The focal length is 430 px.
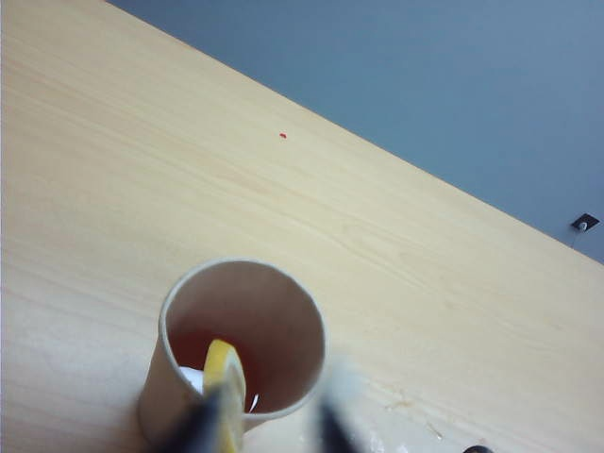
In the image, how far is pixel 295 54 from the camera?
1418mm

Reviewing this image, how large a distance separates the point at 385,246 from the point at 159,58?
12.11 inches

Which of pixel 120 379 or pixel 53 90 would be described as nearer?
pixel 120 379

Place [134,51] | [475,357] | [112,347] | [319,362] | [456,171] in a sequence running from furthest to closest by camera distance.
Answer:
1. [456,171]
2. [134,51]
3. [475,357]
4. [112,347]
5. [319,362]

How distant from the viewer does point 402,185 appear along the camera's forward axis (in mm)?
528

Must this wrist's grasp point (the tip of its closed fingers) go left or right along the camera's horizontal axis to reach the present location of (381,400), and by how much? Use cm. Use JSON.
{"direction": "right", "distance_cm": 6.0}

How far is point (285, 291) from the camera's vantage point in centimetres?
21.1

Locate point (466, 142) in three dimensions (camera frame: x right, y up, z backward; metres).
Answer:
(0.614, 0.333, -1.687)

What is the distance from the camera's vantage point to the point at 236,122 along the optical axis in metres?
0.445

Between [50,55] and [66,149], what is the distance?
12.1 cm

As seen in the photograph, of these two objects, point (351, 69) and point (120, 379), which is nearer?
point (120, 379)

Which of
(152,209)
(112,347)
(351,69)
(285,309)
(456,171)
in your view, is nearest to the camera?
(285,309)

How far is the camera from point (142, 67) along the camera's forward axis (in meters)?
0.427

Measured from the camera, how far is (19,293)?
0.774 ft

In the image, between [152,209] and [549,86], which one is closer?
[152,209]

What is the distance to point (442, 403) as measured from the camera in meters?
0.331

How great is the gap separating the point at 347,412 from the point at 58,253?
0.686 ft

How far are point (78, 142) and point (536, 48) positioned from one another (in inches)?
60.77

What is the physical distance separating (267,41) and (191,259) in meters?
1.250

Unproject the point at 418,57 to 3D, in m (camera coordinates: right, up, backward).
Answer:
(0.359, 0.565, -1.425)

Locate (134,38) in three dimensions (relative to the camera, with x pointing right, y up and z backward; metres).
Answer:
(-0.186, 0.200, -0.456)

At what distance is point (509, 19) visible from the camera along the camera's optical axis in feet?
4.506

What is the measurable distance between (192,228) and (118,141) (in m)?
0.100

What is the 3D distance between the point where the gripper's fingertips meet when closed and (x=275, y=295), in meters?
0.120

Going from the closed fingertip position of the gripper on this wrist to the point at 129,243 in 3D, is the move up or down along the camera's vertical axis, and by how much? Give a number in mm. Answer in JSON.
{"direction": "up", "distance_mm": 28}

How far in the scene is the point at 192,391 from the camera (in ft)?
0.503

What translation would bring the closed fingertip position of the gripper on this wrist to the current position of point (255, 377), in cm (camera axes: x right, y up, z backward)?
(-2.1, -4.4, -14.0)
